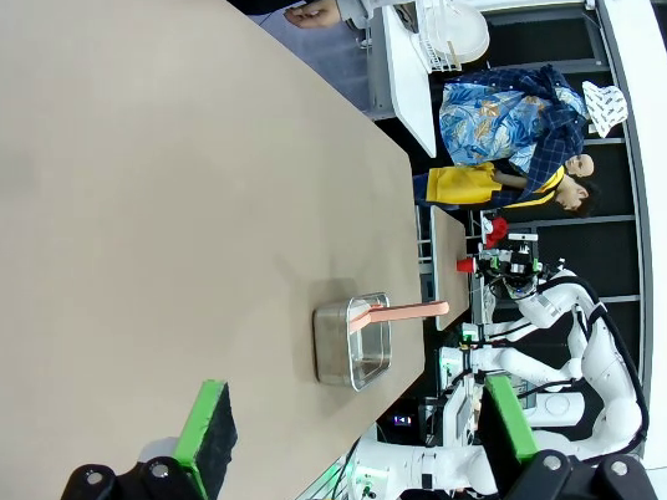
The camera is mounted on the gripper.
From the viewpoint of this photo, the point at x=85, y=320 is 28cm away.
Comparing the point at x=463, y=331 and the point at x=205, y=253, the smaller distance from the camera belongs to the point at x=205, y=253.
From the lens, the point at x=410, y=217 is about 115cm away.
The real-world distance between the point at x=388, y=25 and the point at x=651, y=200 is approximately 380cm.
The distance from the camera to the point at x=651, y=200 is 362cm.
